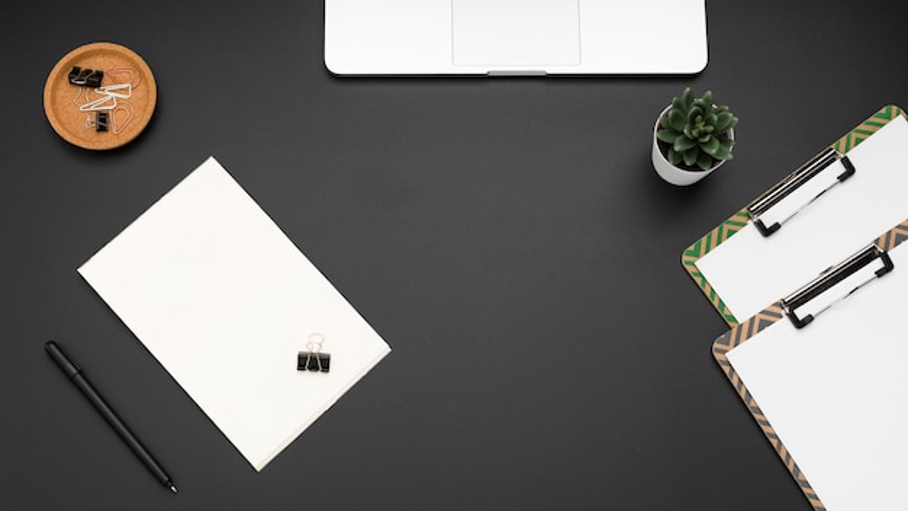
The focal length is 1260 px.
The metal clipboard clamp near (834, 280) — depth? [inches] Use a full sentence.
The camera's distance to the metal clipboard clamp near (834, 280) comes out to 38.9 in.
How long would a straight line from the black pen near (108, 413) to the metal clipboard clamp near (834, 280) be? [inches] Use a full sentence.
distance from the black pen near (108, 413) to the metal clipboard clamp near (834, 280) is roughly 22.8 in
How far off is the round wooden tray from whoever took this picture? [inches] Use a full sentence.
The round wooden tray is at a depth of 40.1 in.
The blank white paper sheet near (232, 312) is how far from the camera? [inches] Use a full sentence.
From the lens, the blank white paper sheet near (232, 312) is about 39.8 in away.
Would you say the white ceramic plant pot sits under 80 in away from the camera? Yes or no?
yes
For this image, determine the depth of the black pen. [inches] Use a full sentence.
Seen from the camera, the black pen lies at a depth of 39.0 in.
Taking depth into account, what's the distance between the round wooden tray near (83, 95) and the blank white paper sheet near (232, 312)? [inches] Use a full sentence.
In the real scene, the round wooden tray near (83, 95) and the blank white paper sheet near (232, 312) are separated by 8.4 in, point to point.
